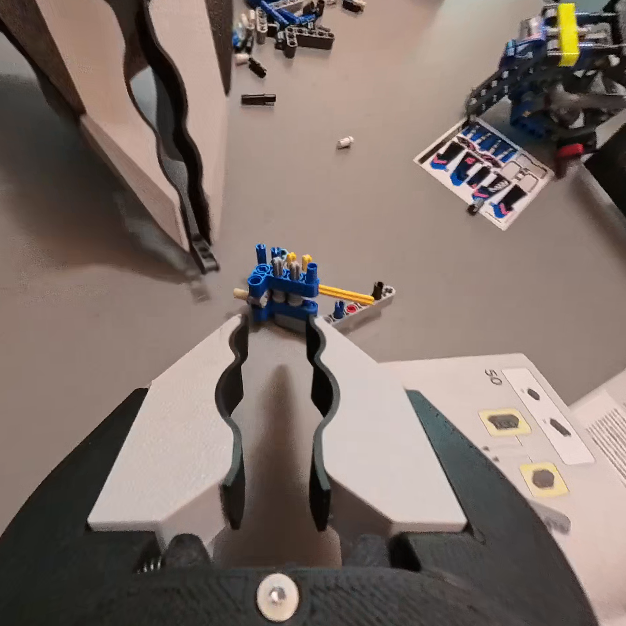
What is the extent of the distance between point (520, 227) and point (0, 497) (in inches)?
12.83

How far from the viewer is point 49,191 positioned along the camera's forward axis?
19.1cm

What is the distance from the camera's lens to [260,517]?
14.3 centimetres

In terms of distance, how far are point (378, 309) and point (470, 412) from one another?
0.069 m

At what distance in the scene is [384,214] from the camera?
0.796 ft

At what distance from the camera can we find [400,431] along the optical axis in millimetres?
81

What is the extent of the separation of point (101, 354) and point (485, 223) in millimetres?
250

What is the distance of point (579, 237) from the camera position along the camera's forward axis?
274 millimetres

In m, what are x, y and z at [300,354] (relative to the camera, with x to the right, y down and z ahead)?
(-0.008, 0.023, 0.183)

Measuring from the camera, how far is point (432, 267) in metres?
0.231

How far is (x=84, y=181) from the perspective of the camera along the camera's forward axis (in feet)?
0.655

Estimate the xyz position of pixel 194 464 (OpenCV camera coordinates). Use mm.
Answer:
(-24, 32, 68)

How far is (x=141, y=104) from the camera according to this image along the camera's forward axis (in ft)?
0.788

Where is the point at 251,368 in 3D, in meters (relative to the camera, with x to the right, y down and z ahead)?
(-0.032, 0.029, 0.173)

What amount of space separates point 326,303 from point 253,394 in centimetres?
6.6

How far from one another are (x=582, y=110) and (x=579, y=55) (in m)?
0.064

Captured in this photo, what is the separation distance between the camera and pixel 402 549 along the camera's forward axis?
6.0 cm

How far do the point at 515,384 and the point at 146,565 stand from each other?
7.75 inches
